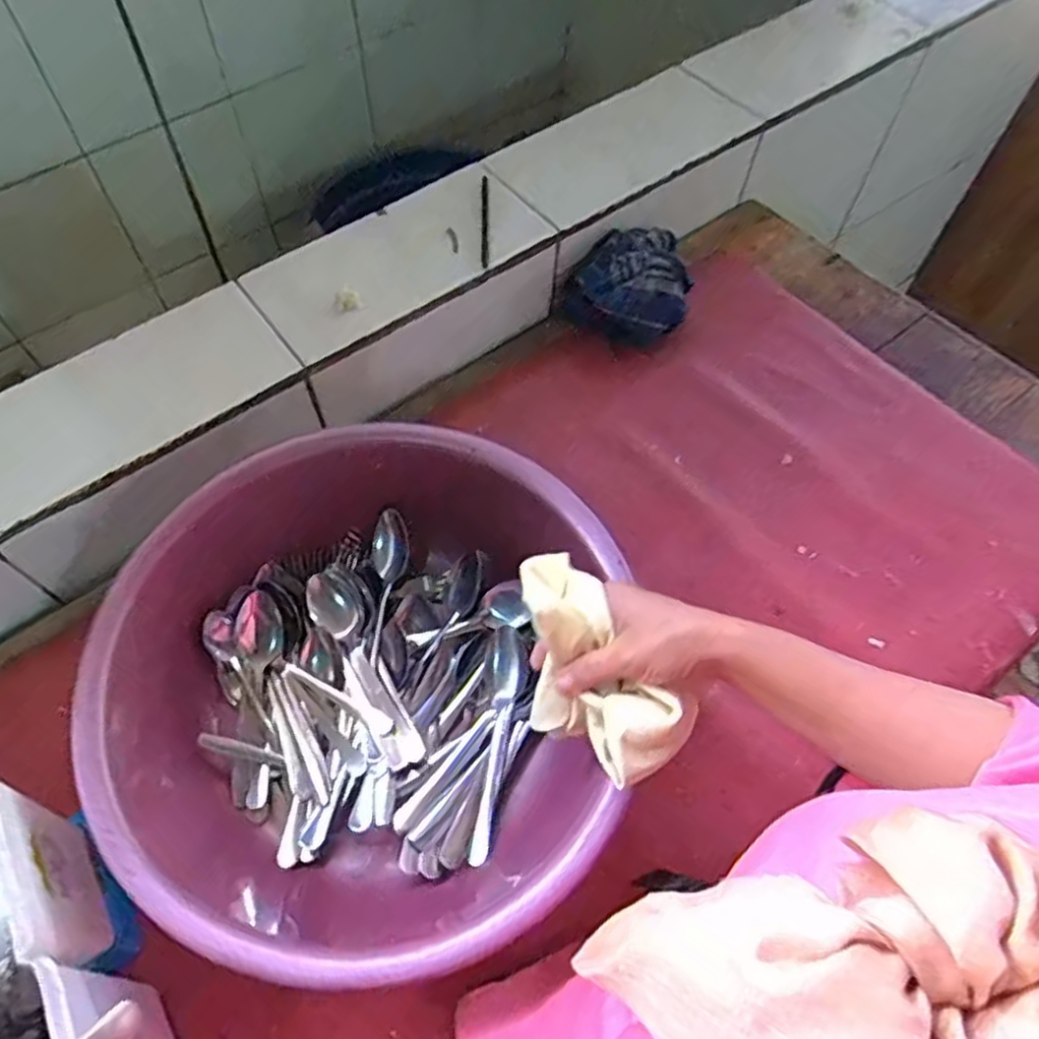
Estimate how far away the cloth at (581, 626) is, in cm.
46.2
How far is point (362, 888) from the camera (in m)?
0.50
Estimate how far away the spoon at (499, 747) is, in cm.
56.6
